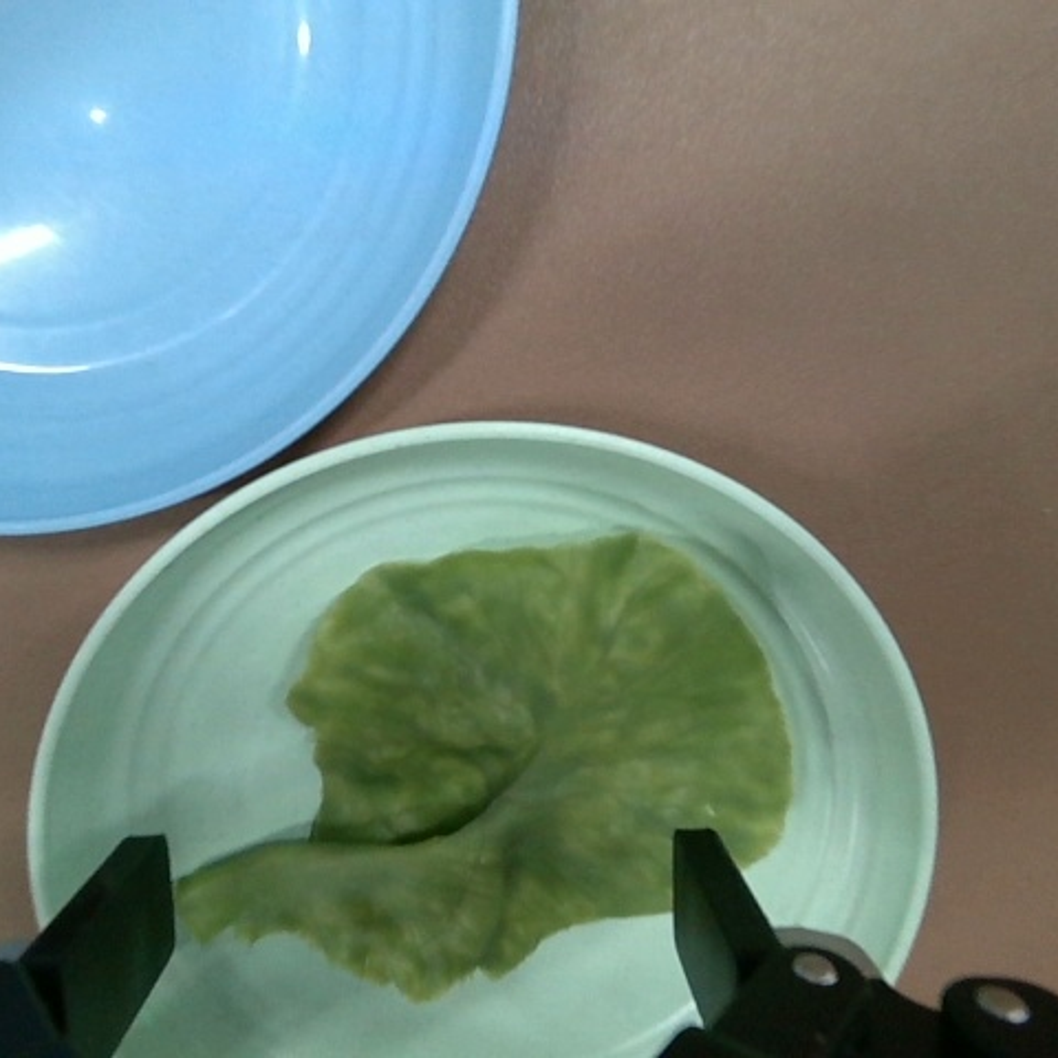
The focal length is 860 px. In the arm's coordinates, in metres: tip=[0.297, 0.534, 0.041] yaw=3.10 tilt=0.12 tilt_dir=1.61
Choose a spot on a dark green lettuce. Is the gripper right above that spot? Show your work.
Dark green lettuce: pixel (543, 726)
Where the gripper would land: (431, 764)
Offset right in the picture ~ 0.025 m
Offset up in the picture ~ 0.008 m
Picture right, in the arm's axes = (cos(yaw), sin(yaw)) = (cos(3.10), sin(3.10)) = (-0.999, 0.042)
Picture up, in the arm's axes = (-sin(yaw), cos(yaw)) = (-0.042, -0.999)
Move = offset right * picture right + offset up * picture up = 0.025 * (-0.999, 0.042) + 0.008 * (-0.042, -0.999) = (-0.025, -0.007) m
Goal = tip + move = (0.297, 0.534) + (-0.025, -0.007) = (0.272, 0.527) m
Distance to move = sqrt((-0.025)**2 + (-0.007)**2) = 0.026 m
Lined up (within 0.02 m)? 0.026 >= 0.02, so no
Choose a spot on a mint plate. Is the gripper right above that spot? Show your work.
Mint plate: pixel (192, 664)
Where the gripper would land: (431, 764)
Offset right in the picture ~ -0.053 m
Offset up in the picture ~ 0.024 m
Picture right, in the arm's axes = (cos(yaw), sin(yaw)) = (cos(3.10), sin(3.10)) = (-0.999, 0.042)
Picture up, in the arm's axes = (-sin(yaw), cos(yaw)) = (-0.042, -0.999)
Move = offset right * picture right + offset up * picture up = -0.053 * (-0.999, 0.042) + 0.024 * (-0.042, -0.999) = (0.052, -0.026) m
Goal = tip + move = (0.297, 0.534) + (0.052, -0.026) = (0.349, 0.508) m
Distance to move = sqrt(0.052**2 + (-0.026)**2) = 0.058 m
Lined up (within 0.02 m)? 0.058 >= 0.02, so no
